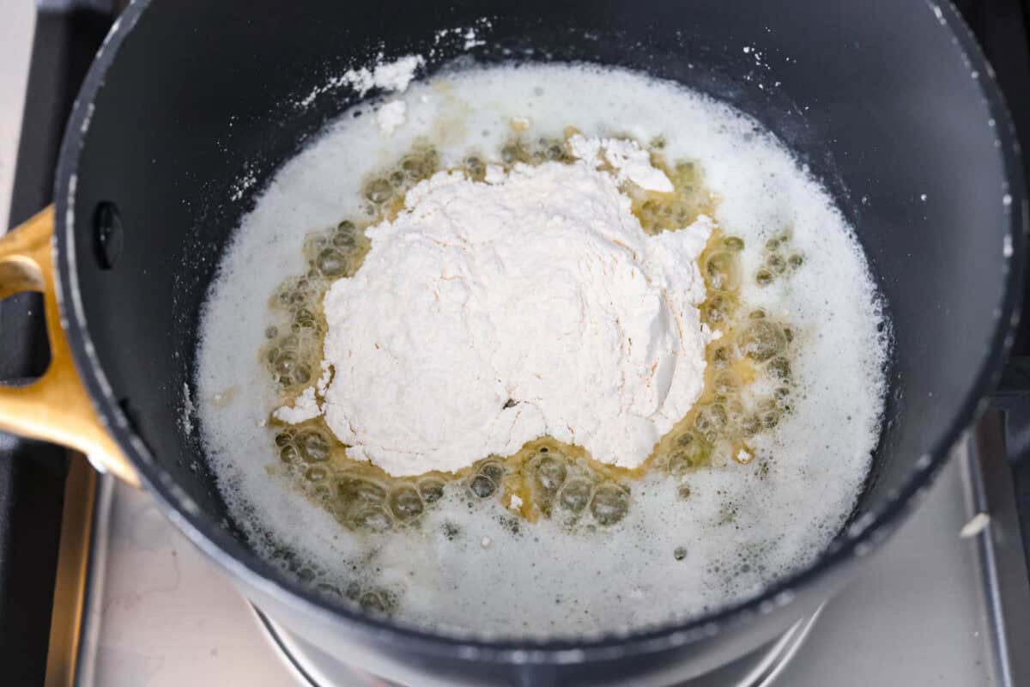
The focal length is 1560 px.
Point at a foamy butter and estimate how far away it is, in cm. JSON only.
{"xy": [658, 523], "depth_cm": 43.0}
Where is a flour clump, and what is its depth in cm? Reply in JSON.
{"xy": [514, 324], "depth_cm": 44.0}
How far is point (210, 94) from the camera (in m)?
0.447
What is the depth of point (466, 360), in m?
0.438
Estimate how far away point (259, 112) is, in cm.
47.0
